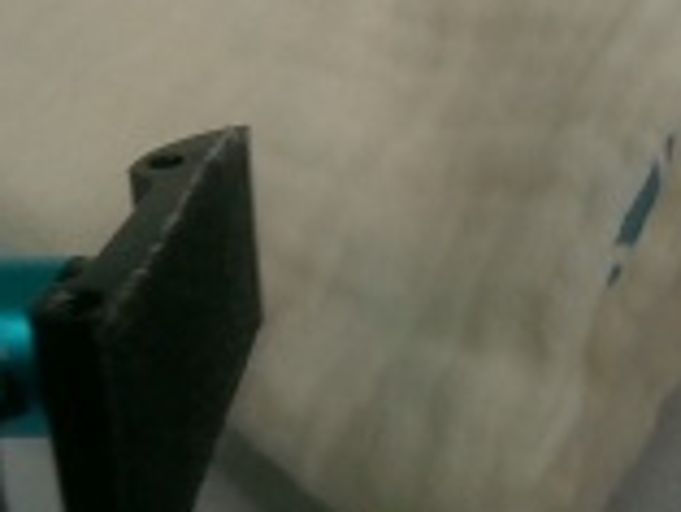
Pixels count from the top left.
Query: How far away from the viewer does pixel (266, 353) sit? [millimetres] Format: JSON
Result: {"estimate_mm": 84}
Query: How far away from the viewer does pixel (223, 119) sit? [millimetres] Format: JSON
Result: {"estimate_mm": 97}
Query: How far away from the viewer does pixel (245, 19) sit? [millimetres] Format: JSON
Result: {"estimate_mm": 102}
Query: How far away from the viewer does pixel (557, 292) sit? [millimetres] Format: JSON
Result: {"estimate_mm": 75}
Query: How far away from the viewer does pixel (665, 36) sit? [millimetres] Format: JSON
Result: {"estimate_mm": 90}
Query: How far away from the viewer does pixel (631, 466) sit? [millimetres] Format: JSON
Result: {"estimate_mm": 106}
